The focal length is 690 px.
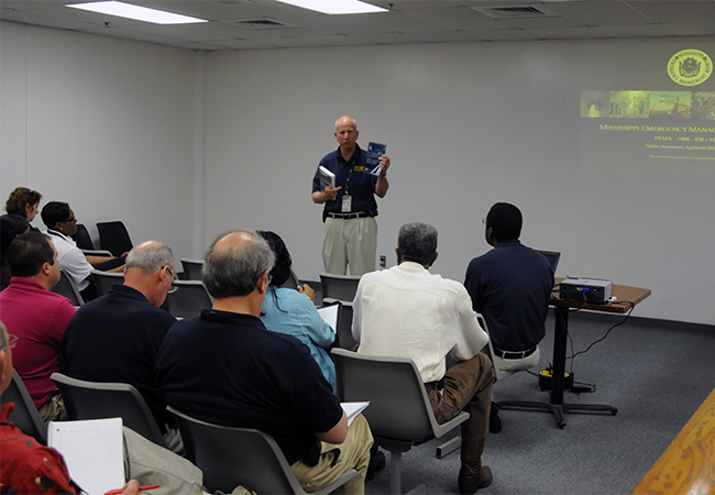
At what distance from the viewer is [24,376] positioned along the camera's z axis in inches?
107

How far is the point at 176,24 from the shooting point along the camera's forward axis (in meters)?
6.97

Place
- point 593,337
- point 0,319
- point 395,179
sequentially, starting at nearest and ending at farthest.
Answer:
point 0,319 < point 593,337 < point 395,179

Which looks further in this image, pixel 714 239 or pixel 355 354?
pixel 714 239

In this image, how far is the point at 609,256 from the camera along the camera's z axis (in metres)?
7.18

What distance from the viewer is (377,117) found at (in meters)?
8.22

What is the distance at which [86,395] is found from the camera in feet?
7.64

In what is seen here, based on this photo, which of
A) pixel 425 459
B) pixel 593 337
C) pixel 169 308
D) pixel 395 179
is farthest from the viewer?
pixel 395 179

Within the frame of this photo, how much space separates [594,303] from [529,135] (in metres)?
3.64

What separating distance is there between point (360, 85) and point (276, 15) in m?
2.12

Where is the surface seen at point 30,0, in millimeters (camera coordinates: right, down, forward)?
(-2739, -2067, 5777)

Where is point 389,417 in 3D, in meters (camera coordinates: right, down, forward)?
(0.14, 0.71, 2.90)

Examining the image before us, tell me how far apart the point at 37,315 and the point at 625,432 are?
3.34 meters

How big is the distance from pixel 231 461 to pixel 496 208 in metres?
2.34

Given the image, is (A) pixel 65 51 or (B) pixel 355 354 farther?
(A) pixel 65 51

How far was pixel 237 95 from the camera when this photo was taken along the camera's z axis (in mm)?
9109

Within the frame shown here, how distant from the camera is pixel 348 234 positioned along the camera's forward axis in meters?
6.24

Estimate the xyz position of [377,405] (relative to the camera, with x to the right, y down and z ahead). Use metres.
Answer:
(0.09, 0.66, 2.90)

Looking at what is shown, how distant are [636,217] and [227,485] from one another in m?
5.93

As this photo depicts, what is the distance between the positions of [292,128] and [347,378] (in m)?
6.22

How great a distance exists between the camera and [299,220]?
29.0ft

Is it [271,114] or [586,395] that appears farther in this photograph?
[271,114]

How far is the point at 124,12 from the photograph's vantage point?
647cm
